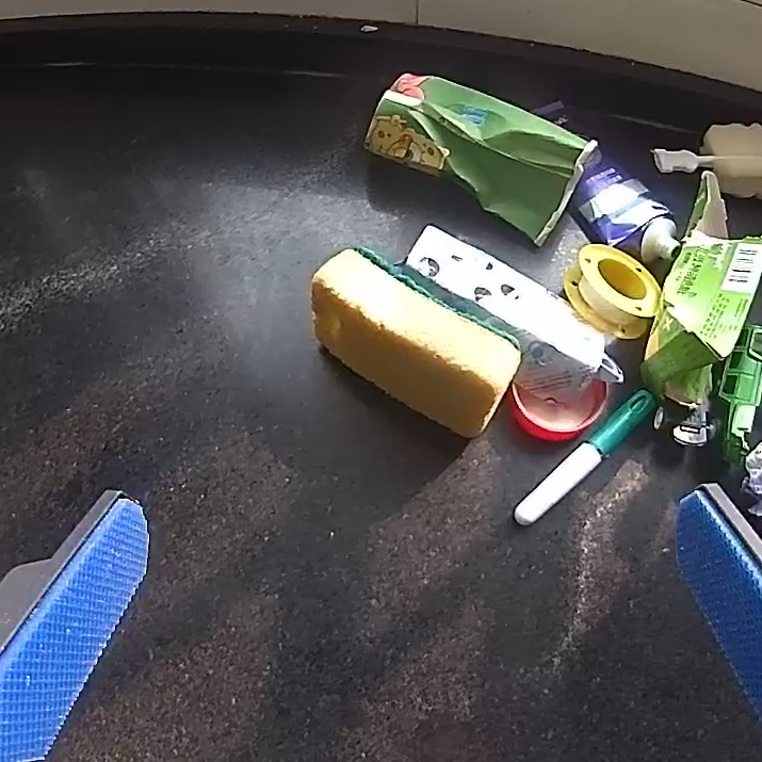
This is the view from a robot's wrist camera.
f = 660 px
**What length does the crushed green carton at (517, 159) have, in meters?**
0.125 m

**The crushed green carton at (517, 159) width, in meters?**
0.055 m

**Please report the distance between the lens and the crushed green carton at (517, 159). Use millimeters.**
369 mm

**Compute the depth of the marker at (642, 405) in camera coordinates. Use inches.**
13.1 in

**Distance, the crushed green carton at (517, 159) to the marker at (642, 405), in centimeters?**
15.6 cm

